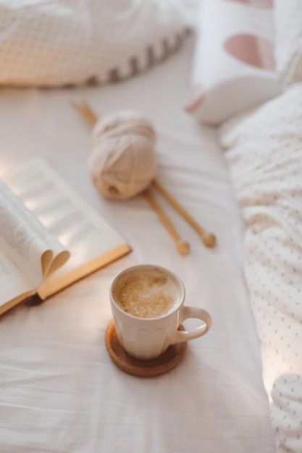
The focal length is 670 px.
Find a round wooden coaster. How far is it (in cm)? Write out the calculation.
Position in the image: (143, 365)
Endpoints: (108, 350), (178, 362)
Size in the image = √((178 − 108)² + (362 − 350)²) = 71 px
Actual size ≈ 8.1 cm
Distance = focal length × actual size ÷ size in the image = 670 × 8.1 ÷ 71 = 76.4 cm
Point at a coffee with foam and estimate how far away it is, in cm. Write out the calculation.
Position in the image: (147, 294)
Endpoints: (113, 293), (179, 294)
Size in the image = √((179 − 113)² + (294 − 293)²) = 66 px
Actual size ≈ 7.4 cm
Distance = focal length × actual size ÷ size in the image = 670 × 7.4 ÷ 66 = 75.1 cm
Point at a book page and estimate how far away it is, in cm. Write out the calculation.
Position in the image: (67, 218)
Endpoints: (22, 166), (106, 263)
Size in the image = √((106 − 22)² + (263 − 166)²) = 128 px
Actual size ≈ 17.5 cm
Distance = focal length × actual size ÷ size in the image = 670 × 17.5 ÷ 128 = 91.6 cm
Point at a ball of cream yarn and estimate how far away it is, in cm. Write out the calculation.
Position in the image: (122, 155)
Endpoints: (117, 199), (127, 111)
Size in the image = √((127 − 117)² + (199 − 111)²) = 89 px
Actual size ≈ 12.2 cm
Distance = focal length × actual size ÷ size in the image = 670 × 12.2 ÷ 89 = 91.8 cm
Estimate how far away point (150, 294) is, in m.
0.737
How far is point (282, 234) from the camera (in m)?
0.819
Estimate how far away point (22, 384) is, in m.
0.737
